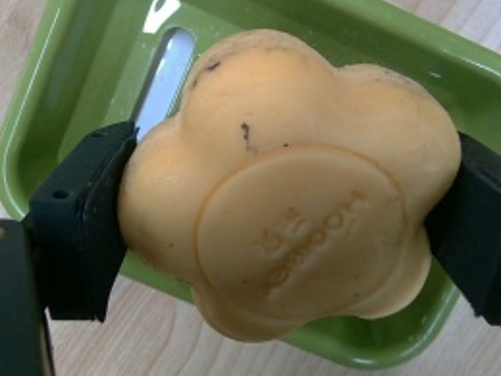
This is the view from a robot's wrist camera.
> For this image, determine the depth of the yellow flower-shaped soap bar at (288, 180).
6.5 cm
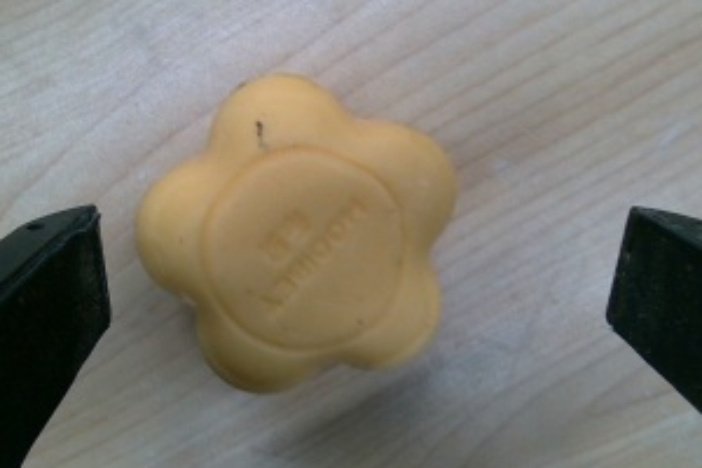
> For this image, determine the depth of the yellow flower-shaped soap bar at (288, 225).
9.0 cm
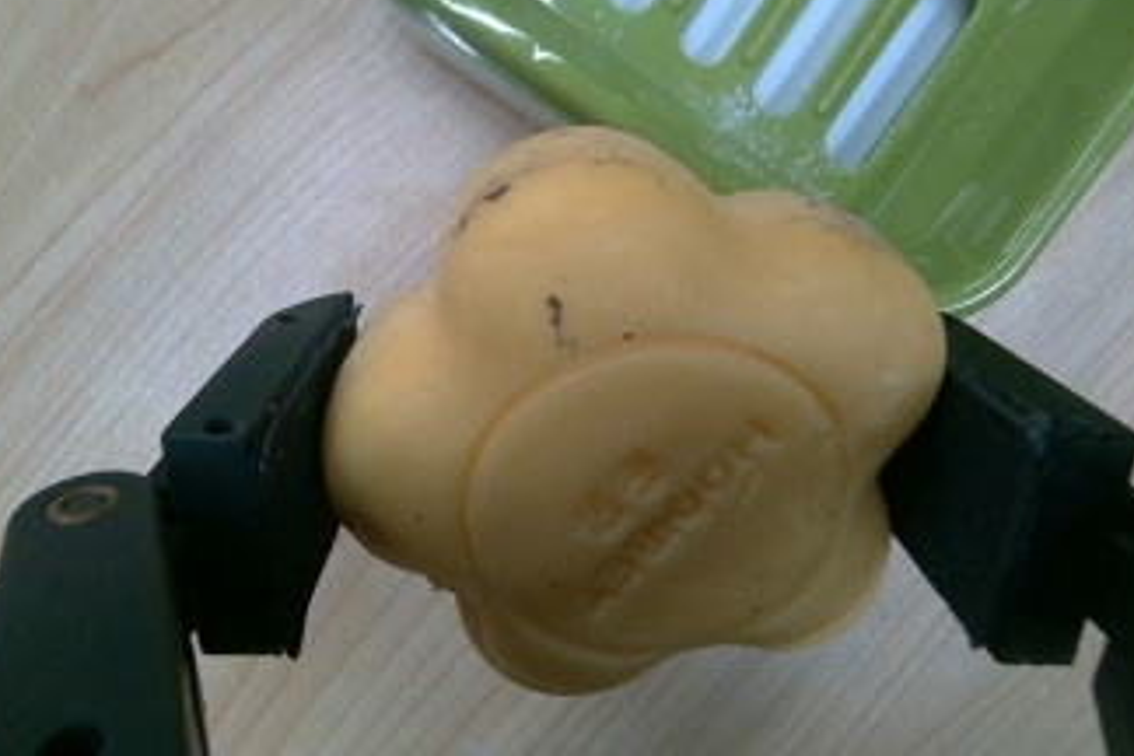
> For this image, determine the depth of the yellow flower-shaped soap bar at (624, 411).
6.5 cm
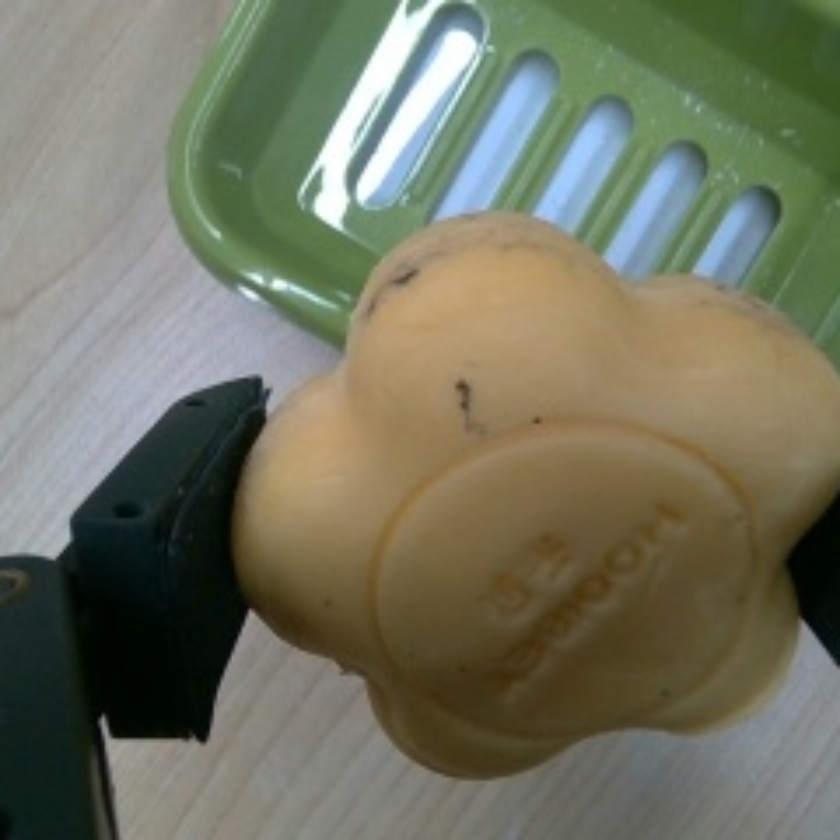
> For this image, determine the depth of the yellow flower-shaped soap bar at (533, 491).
6.6 cm
